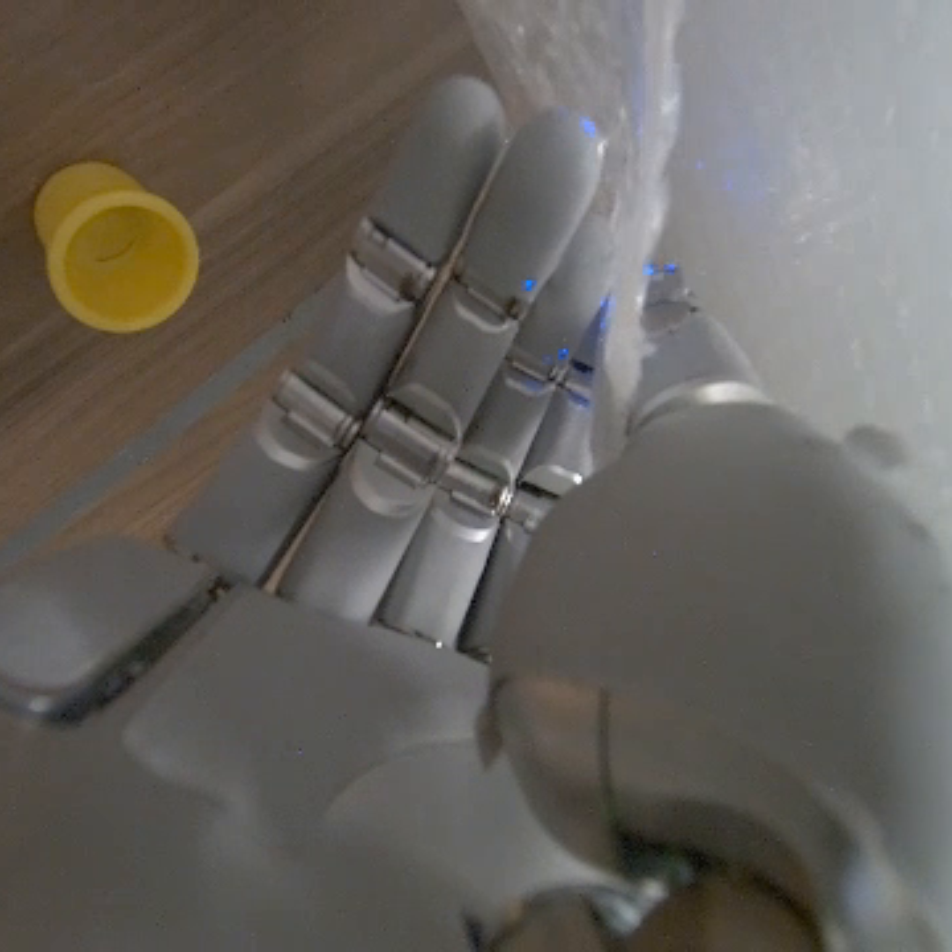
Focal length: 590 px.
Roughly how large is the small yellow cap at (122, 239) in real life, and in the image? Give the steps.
True span: about 5.1 cm
Edges: (48, 277), (178, 212)
Apparent span = sqrt((178 - 48)^2 + (277 - 212)^2) = 145 px
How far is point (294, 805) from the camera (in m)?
0.056
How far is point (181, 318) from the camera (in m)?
0.302
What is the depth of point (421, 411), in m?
0.101
